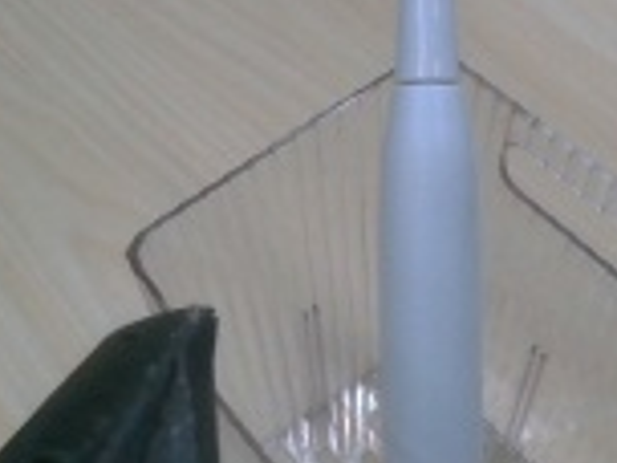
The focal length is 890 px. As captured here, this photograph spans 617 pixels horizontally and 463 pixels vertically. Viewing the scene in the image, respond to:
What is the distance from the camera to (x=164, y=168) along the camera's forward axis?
361mm

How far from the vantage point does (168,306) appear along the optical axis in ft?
0.61

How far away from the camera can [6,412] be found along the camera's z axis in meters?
0.29

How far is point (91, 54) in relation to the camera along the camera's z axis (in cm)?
41.0

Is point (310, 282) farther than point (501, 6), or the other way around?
point (501, 6)

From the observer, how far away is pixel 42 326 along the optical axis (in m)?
0.31

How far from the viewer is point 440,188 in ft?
0.65

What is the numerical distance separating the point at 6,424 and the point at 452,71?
0.599 feet

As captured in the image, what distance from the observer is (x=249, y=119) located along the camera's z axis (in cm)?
37.8

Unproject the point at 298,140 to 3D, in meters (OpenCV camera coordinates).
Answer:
(-0.002, -0.021, 0.206)

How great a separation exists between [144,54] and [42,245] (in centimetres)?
11.3

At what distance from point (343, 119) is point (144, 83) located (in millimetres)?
204

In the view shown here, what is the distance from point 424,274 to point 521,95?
0.21 meters

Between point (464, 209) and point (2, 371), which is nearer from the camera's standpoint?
point (464, 209)

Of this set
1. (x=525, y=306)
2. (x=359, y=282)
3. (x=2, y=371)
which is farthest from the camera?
(x=2, y=371)

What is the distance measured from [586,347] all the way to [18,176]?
0.24 meters

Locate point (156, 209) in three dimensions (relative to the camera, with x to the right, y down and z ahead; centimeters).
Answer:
(-5.7, -0.8, 34.6)

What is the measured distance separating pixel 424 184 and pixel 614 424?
84 millimetres

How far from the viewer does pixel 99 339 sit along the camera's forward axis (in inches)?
12.10

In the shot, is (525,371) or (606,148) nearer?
(525,371)

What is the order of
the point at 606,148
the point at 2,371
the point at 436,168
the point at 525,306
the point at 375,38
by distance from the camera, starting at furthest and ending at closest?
1. the point at 375,38
2. the point at 606,148
3. the point at 2,371
4. the point at 525,306
5. the point at 436,168

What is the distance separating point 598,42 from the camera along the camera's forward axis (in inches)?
15.97

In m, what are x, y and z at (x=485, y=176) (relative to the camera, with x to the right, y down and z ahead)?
(0.045, -0.014, 0.220)
